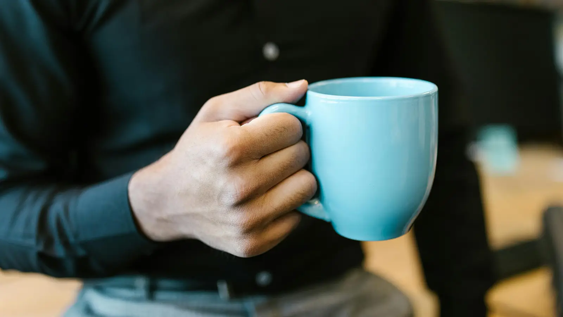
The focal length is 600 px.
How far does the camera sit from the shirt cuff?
approx. 44.2 cm
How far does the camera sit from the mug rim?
approx. 42.6 cm
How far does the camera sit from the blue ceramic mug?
approx. 35.6 cm
